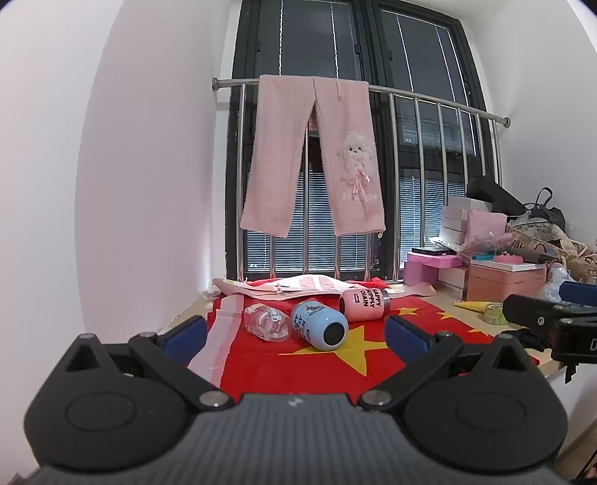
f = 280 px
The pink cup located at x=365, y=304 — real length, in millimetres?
about 128 mm
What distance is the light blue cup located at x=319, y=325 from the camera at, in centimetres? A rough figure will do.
about 50 cm
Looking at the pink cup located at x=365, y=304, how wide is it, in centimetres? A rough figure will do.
about 8 cm
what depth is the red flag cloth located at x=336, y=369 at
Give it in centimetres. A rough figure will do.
about 43 cm
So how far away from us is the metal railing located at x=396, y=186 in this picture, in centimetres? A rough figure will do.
about 114 cm
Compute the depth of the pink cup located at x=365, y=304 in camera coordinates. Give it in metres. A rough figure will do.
about 0.66 m
